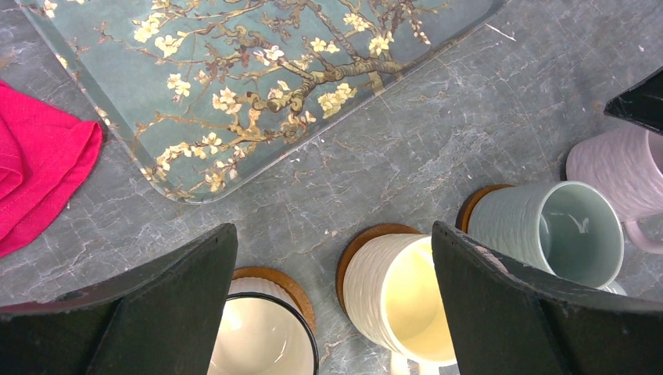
Query: Find the depth of the spot at pixel <36, 220>.
a) 3.0 centimetres
b) 26.9 centimetres
c) 6.2 centimetres
d) 12.9 centimetres
Result: b)
Query: Find the depth of the spot at pixel <53, 57>.
a) 120.6 centimetres
b) 29.2 centimetres
c) 59.3 centimetres
Result: b)
Query: Find the depth of the spot at pixel <474, 269>.
a) 10.3 centimetres
b) 5.4 centimetres
c) 19.5 centimetres
Result: a)
Query: Find the depth of the spot at pixel <270, 358>.
a) 8.1 centimetres
b) 15.2 centimetres
c) 28.4 centimetres
Result: c)
Query: Find the depth of the spot at pixel <113, 225>.
a) 28.4 centimetres
b) 15.7 centimetres
Result: a)
Query: Find the depth of the spot at pixel <582, 173>.
a) 18.7 centimetres
b) 36.7 centimetres
c) 9.6 centimetres
Result: b)
